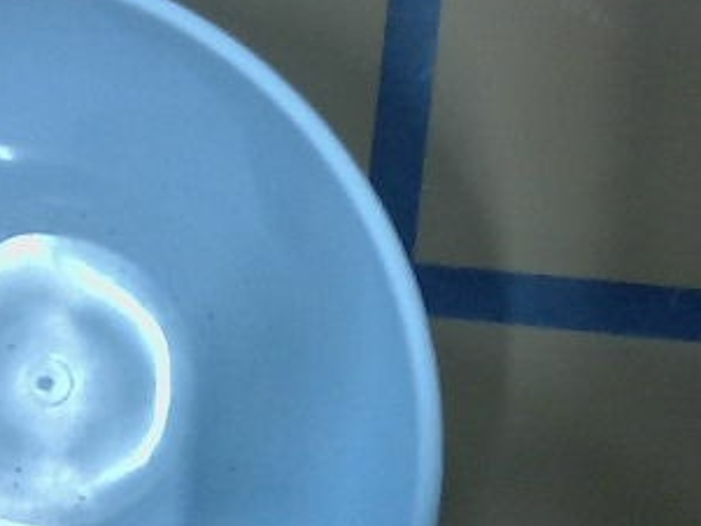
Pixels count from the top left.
**Checking: how far is the point at (71, 17) from my camera right now?**
15.1 centimetres

**Checking: how far is the point at (646, 522) from my camera right now?**
20.5 centimetres

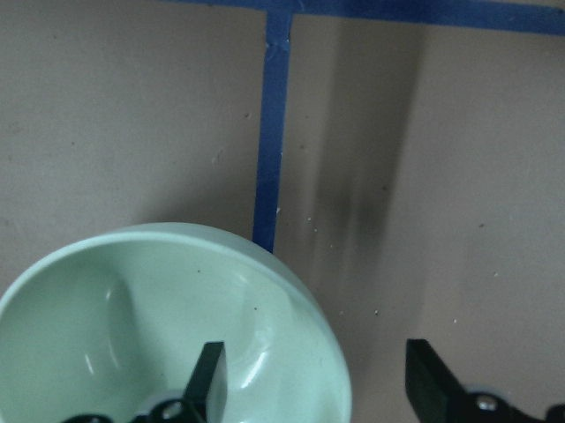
**Checking: how far is the point at (451, 320) from my camera right now?**
19.5 centimetres

**Checking: how far is the point at (409, 67) from my camera right now?**
16.1 centimetres

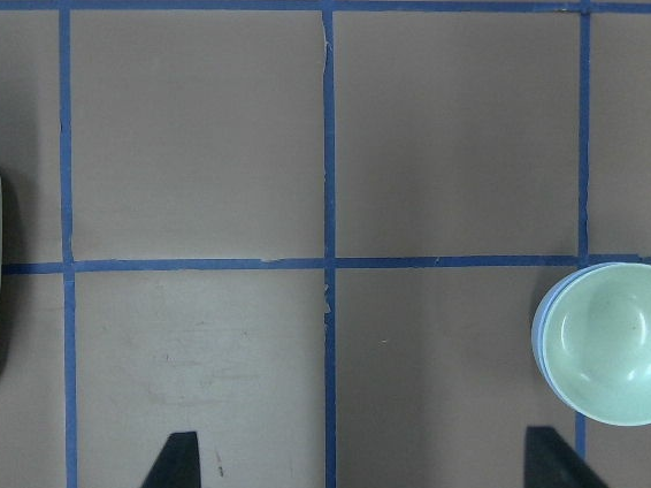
**Checking: how far is the point at (580, 203) from my camera right now?**
50.3 centimetres

**Checking: how far is the point at (597, 357) from my camera right now?**
49.5 centimetres

